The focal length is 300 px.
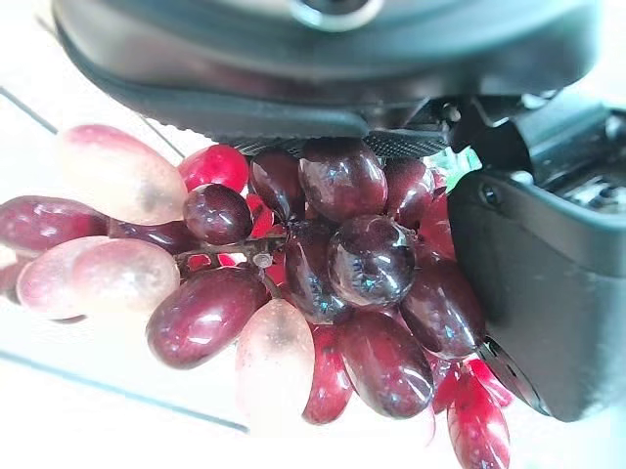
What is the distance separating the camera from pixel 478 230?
0.057 m

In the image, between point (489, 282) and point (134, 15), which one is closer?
point (134, 15)

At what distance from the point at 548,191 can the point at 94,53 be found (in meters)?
0.070

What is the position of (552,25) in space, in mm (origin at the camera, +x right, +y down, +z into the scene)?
(28, -27, 37)

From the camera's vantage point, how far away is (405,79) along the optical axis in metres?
0.042

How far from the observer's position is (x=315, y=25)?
3.6 centimetres

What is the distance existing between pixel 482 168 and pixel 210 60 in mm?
48

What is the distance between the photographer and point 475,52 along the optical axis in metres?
0.038

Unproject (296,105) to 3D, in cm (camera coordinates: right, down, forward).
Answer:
(-0.5, -2.2, 4.8)

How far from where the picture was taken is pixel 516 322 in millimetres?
60

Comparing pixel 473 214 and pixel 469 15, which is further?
pixel 473 214

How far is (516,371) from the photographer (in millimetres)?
68

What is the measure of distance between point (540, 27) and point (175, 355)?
3.34 inches

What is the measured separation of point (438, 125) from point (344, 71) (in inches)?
1.19

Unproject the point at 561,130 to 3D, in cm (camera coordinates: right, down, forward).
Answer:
(3.5, -1.7, 4.4)

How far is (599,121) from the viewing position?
4.3cm

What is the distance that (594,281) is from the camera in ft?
0.141

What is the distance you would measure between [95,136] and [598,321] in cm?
9.2

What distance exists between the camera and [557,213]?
4.3 cm
